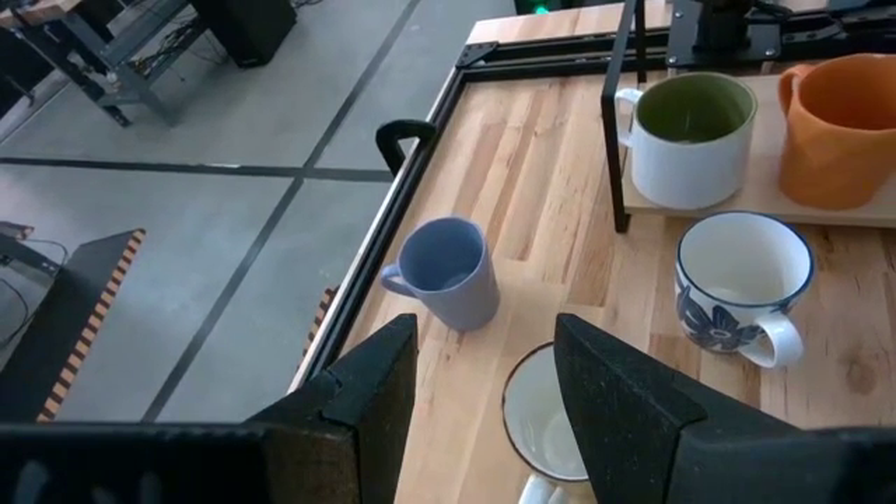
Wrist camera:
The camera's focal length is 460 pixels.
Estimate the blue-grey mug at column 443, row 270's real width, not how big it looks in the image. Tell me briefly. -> Roughly 11.2 cm.
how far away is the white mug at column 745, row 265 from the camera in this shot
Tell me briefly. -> Somewhere near 35.8 cm.
